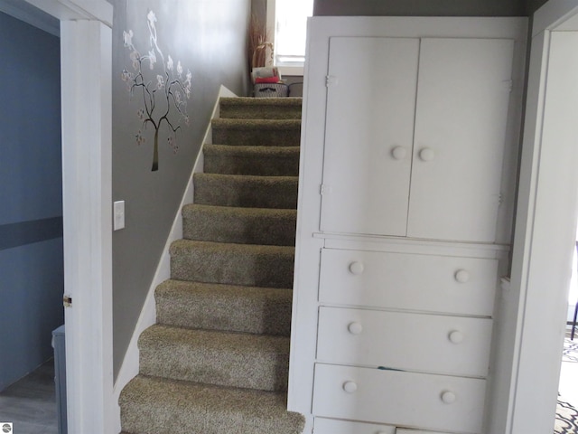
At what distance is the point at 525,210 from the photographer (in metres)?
1.25

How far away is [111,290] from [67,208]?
36cm

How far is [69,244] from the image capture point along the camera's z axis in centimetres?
137

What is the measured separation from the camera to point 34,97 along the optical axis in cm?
221

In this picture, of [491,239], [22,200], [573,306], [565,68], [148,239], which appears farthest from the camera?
[573,306]

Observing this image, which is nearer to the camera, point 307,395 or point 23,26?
point 307,395

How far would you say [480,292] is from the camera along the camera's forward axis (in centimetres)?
141

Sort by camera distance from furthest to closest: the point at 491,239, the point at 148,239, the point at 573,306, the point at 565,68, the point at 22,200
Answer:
the point at 573,306 > the point at 22,200 > the point at 148,239 > the point at 491,239 > the point at 565,68

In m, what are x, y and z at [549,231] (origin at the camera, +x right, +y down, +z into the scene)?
(0.86, 0.05, 1.22)

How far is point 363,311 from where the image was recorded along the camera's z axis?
1462 millimetres

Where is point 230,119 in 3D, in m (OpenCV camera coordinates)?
(-0.44, -0.73, 2.77)

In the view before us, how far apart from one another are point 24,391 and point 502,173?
2.73 m

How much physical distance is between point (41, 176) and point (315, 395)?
2092 mm

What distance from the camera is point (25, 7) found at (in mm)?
1980

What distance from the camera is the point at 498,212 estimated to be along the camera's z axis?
1.37 metres

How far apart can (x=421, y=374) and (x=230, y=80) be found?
2.74 m

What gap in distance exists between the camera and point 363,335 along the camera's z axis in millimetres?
1473

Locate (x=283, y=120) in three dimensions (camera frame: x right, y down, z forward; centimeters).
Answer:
(-4, -72, 276)

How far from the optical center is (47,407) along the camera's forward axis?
201 centimetres

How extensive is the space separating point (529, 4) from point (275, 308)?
162cm

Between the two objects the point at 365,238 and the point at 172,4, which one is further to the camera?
the point at 172,4

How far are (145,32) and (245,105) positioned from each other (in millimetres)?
1362

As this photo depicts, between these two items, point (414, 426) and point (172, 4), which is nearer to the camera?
point (414, 426)
